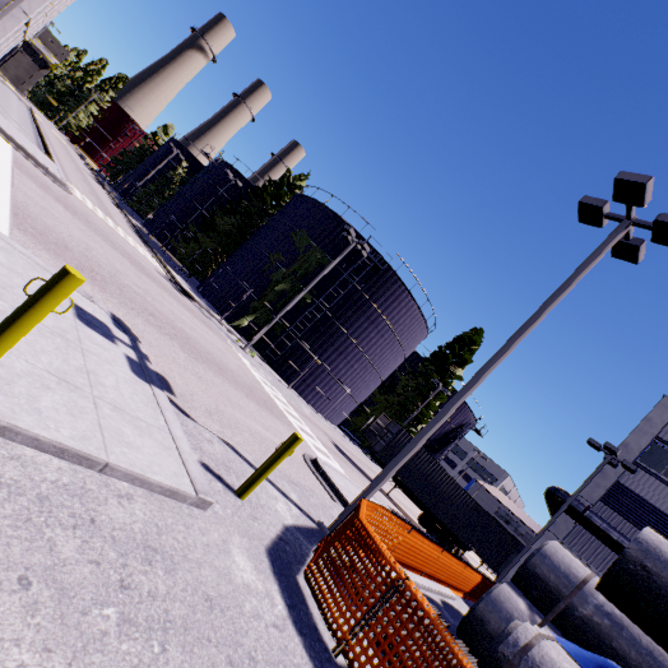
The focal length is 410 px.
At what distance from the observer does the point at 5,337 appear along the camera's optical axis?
148 inches

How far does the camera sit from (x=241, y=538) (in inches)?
210

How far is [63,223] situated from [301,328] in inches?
736

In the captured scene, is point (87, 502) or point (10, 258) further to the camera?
point (10, 258)

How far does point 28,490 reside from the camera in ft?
10.7

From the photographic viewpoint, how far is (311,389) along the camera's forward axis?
32.2m

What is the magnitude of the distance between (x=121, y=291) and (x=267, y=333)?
1878 centimetres

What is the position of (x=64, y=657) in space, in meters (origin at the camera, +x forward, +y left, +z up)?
(2.39, 1.61, -1.94)

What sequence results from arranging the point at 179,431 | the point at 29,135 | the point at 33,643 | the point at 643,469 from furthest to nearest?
1. the point at 29,135
2. the point at 643,469
3. the point at 179,431
4. the point at 33,643

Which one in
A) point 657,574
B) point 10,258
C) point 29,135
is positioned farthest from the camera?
point 29,135

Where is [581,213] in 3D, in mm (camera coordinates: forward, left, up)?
(10262, -6285, 3021)

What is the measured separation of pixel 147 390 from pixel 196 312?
17277mm

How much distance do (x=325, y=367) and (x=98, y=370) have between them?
2664 cm

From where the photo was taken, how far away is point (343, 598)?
508 cm

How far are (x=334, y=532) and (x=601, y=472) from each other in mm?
20754

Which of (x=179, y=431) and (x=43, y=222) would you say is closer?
(x=179, y=431)

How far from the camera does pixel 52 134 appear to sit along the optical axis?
178ft

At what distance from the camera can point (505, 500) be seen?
2746 inches

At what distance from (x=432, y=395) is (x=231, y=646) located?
3789cm

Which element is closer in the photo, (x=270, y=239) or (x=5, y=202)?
(x=5, y=202)

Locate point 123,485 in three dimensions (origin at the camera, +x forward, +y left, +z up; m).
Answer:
(4.28, 2.20, -1.59)

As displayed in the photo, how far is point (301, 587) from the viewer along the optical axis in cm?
551

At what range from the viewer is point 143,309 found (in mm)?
12795
